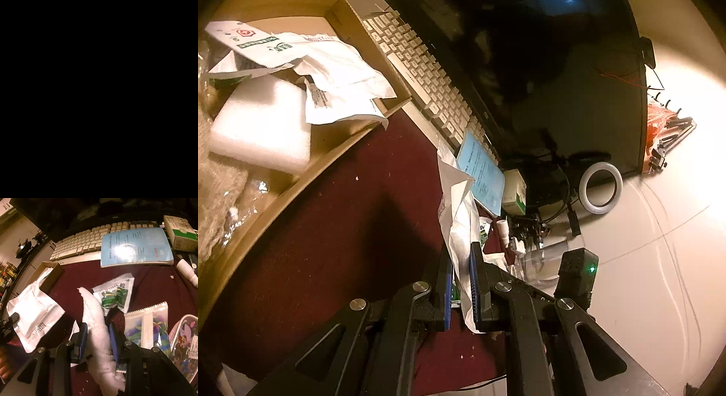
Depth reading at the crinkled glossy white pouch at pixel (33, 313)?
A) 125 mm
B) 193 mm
A
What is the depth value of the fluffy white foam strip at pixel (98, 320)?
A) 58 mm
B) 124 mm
B
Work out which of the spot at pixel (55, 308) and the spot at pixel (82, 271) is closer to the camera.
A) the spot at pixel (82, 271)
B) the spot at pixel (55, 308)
B
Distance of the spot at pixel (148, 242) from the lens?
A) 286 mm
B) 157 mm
B
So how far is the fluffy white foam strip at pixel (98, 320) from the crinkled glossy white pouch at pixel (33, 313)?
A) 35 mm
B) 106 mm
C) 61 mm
B
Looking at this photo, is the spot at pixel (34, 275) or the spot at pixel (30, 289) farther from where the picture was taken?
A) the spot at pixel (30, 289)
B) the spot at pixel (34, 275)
B
